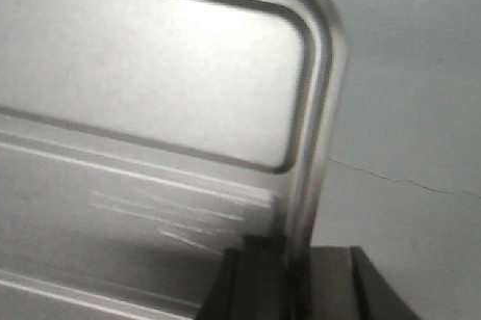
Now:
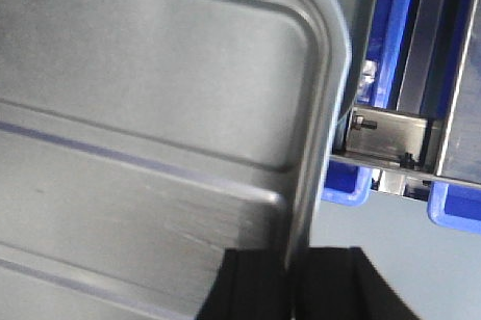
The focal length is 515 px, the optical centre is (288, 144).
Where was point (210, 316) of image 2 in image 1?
[206, 315]
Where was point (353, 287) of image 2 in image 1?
on the gripper
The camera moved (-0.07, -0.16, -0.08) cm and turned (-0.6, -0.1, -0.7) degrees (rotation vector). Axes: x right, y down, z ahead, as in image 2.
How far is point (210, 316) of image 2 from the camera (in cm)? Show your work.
In image 1: (206, 315)
Lens distortion: small
Without the rotation = (206, 315) rotated by (0.6, 0.1, 0.7) degrees = (205, 308)
Disparity in y = 308 - 316 = -8 px, too small to triangulate
Estimated depth ~ 8.9 cm
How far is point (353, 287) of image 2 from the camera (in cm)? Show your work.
In image 1: it moves with the camera, so can't triangulate
Estimated depth ~ 9.8 cm
